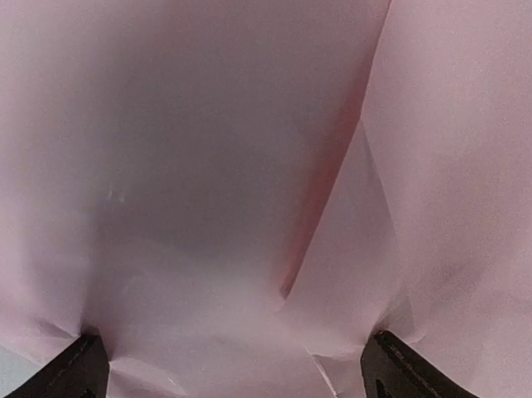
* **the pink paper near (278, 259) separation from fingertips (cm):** 3.2
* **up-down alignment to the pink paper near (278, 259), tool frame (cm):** up: 2.9
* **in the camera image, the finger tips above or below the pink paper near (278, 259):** below
